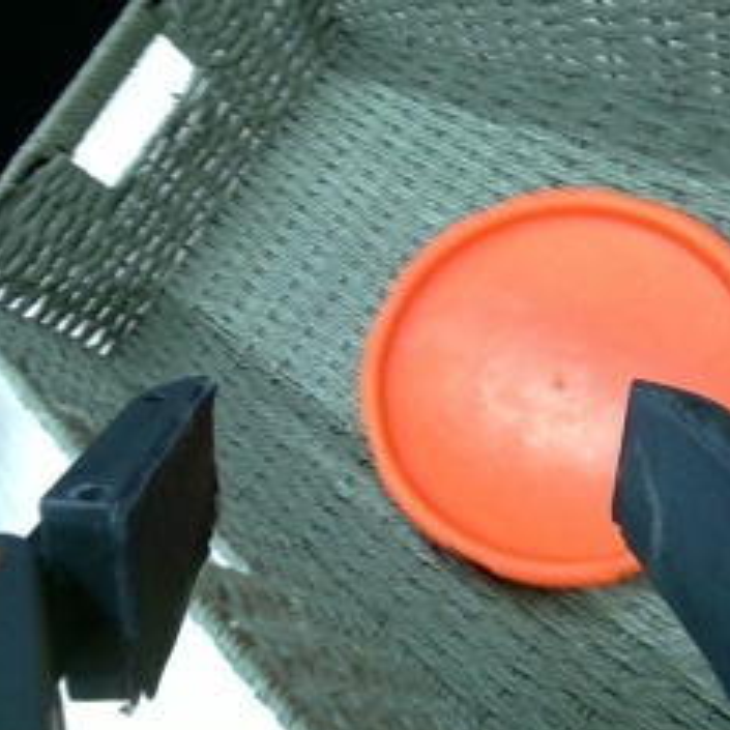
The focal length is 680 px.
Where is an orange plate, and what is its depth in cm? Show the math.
Position in the image: (576, 293)
Opposite edges: (414, 521), (715, 233)
Size in the image = √((715 - 414)² + (521 - 233)²) = 417 px
Physical size ≈ 15.0 cm
Distance from the camera = focal length · physical size / size in the image = 680 · 15.0 / 417 = 24.5 cm
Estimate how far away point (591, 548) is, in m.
0.23
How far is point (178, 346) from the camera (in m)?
0.39
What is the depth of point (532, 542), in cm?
23.8
